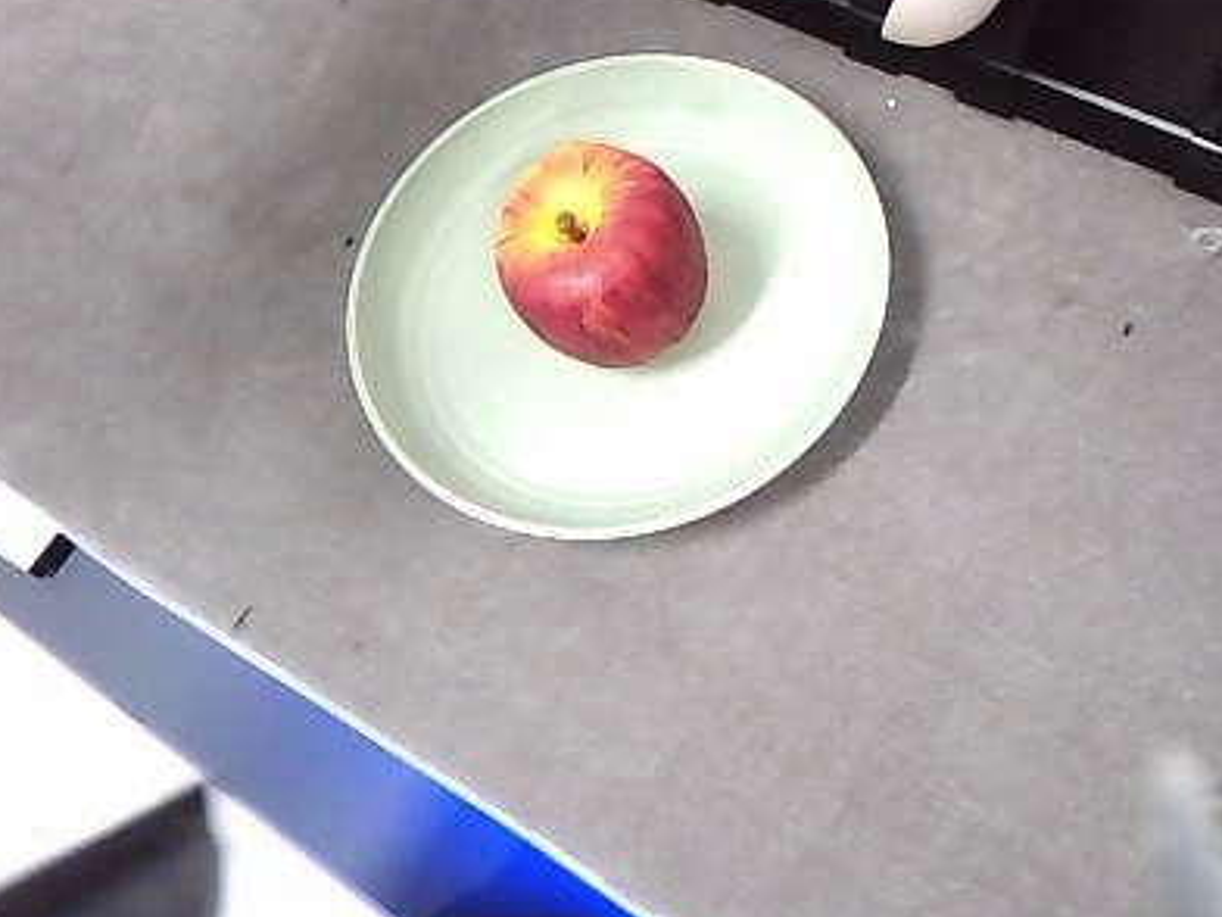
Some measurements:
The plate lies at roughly 504 millimeters from the camera.
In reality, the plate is 199 millimeters wide.
